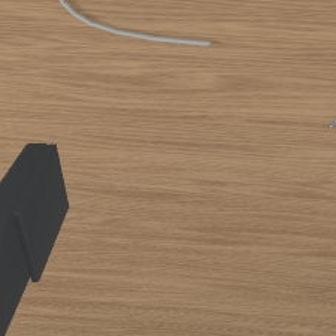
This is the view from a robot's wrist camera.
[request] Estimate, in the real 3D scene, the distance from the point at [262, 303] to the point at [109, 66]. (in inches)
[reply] about 14 in
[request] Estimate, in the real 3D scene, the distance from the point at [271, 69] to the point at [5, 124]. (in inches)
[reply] about 10 in
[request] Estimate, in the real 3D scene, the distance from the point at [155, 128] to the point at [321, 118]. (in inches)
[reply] about 6 in
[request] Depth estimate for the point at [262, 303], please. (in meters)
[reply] about 0.67 m
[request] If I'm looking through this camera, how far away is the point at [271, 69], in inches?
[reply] about 16 in
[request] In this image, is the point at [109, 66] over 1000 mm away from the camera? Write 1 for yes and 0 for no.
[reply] 0
